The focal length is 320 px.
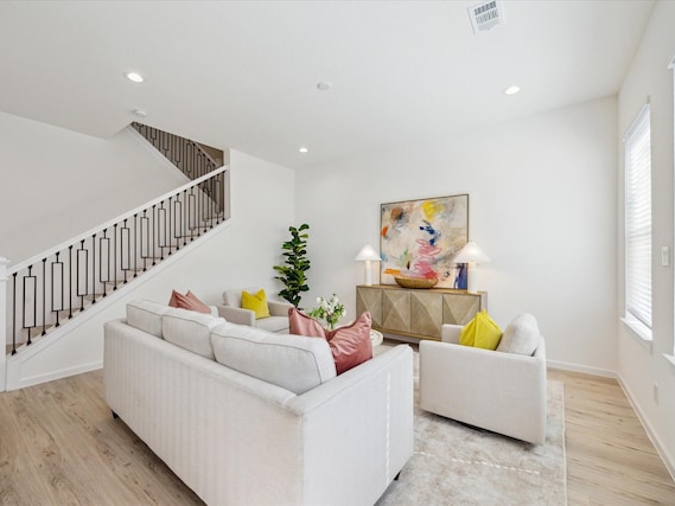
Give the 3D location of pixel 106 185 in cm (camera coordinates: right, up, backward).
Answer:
(-348, 102, -465)

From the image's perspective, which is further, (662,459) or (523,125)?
(523,125)

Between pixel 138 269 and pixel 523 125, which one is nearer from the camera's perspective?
pixel 523 125

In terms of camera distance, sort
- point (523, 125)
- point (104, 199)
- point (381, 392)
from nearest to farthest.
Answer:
point (381, 392)
point (523, 125)
point (104, 199)

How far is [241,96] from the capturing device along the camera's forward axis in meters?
3.29

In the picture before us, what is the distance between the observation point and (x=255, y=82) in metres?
3.01

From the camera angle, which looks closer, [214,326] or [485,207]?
[214,326]

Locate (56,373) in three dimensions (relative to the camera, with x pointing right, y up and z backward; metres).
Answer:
(-2.91, -1.25, -3.18)

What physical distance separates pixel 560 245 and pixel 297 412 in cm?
372

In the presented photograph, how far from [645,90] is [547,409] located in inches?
101

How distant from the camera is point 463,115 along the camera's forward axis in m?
3.79

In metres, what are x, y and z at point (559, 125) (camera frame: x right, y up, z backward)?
(2.47, 1.43, -3.67)

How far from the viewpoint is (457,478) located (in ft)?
6.00

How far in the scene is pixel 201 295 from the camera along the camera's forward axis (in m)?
4.57

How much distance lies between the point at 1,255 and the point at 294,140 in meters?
3.93

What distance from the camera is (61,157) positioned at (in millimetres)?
4187

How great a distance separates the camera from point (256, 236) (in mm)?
5354

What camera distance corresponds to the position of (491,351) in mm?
2255

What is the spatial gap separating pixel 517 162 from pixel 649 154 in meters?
1.41

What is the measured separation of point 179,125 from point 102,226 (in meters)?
1.56

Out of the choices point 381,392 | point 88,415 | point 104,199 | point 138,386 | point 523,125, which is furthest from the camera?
point 104,199

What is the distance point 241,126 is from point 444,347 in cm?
350

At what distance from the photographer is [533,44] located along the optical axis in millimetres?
2529
